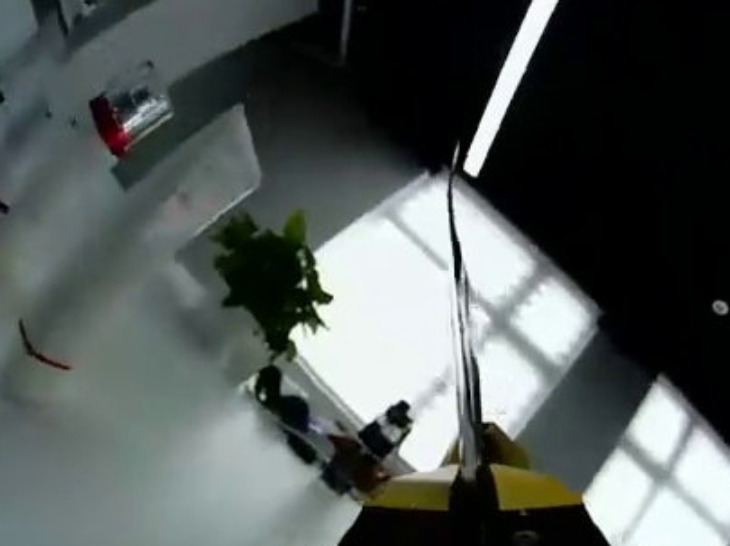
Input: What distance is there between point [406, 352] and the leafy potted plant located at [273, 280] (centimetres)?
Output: ~160.2cm
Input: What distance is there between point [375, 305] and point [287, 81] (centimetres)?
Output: ~222.3cm
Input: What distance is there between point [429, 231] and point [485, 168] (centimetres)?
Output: ~60.1cm
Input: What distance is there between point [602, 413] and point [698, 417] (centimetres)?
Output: ~99.0cm
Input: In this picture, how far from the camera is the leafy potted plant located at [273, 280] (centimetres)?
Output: 90.1cm.
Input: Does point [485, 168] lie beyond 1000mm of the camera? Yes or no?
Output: yes
